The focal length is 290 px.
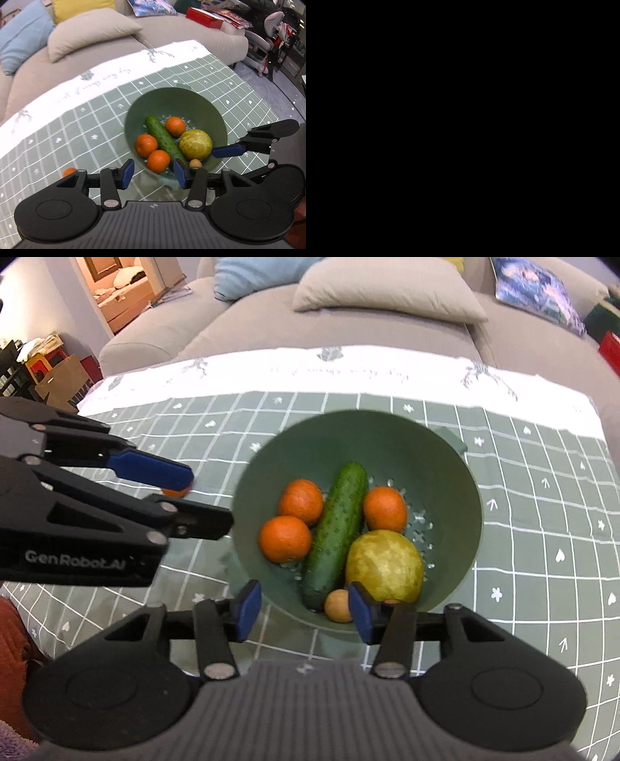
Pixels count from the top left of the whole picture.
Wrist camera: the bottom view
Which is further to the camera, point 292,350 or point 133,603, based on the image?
point 292,350

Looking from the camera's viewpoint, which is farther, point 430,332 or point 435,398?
point 430,332

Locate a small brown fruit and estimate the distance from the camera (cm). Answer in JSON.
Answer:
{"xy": [338, 604], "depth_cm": 21.1}

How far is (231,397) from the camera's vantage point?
17.26 inches

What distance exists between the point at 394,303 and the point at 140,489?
0.617 metres

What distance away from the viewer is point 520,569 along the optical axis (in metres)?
0.234

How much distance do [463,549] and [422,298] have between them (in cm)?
57.2

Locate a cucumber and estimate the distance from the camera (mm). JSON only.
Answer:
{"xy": [336, 524], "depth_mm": 252}

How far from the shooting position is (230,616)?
0.092 metres

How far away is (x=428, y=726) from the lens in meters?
0.038

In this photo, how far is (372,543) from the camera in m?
0.217

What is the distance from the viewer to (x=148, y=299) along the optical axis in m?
2.451

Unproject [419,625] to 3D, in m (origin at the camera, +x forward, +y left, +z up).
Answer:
(0.084, -0.036, -0.034)

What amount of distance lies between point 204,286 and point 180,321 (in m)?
0.285

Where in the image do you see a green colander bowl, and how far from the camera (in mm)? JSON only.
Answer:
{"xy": [426, 450], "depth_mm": 248}

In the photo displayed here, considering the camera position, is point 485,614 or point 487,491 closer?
point 485,614

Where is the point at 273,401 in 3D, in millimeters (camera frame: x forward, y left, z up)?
(411, 48, 177)

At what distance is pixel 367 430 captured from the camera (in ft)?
0.883

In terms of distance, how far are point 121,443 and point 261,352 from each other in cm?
46.5

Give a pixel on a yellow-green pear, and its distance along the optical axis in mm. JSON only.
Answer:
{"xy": [383, 566], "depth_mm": 202}

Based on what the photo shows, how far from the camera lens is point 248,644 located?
9.76 inches
